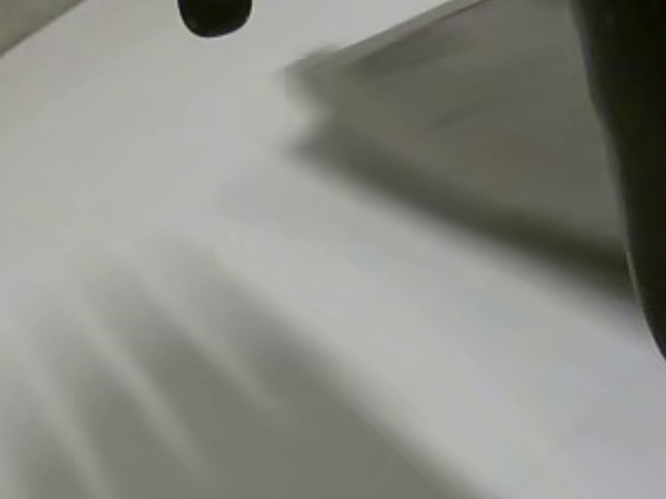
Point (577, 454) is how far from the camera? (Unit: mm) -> Roughly 205 millimetres from the viewpoint.
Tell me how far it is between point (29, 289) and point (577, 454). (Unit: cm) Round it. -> Roughly 23 centimetres.
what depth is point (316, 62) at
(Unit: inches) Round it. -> Depth: 16 inches.
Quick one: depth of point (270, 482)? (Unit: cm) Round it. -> That's 23 centimetres.
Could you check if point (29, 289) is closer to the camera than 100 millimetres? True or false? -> false
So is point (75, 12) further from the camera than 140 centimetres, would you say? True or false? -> false
